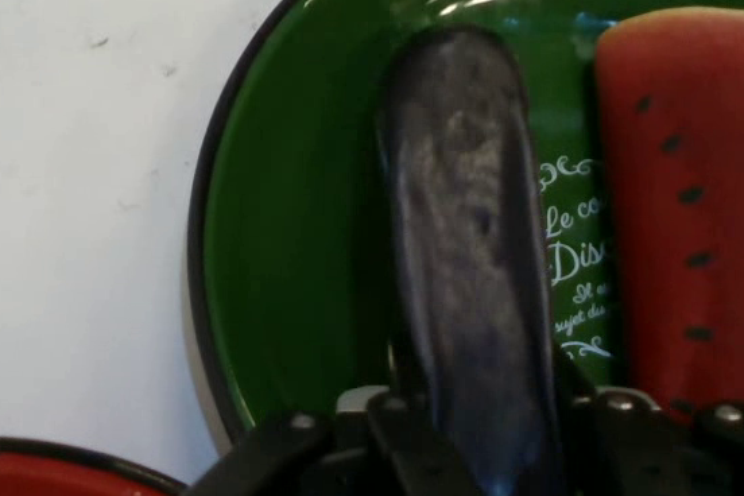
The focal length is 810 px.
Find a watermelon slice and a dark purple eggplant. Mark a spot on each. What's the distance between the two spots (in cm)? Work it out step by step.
Watermelon slice: at (677, 69), depth ≈ 22.9 cm
Dark purple eggplant: at (461, 166), depth ≈ 17.4 cm
Gap in the image plane ≈ 7.6 cm
Depth gap = 22.9 − 17.4 = 5.5 cm
Total distance = √(gap in the image plane² + depth gap²) = √(7.6² + 5.5²) = 9.4 cm
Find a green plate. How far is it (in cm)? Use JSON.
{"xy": [295, 307], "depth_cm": 22.7}
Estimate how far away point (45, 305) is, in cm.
23.8
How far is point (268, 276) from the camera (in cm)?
22.5
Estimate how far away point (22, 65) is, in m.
0.264
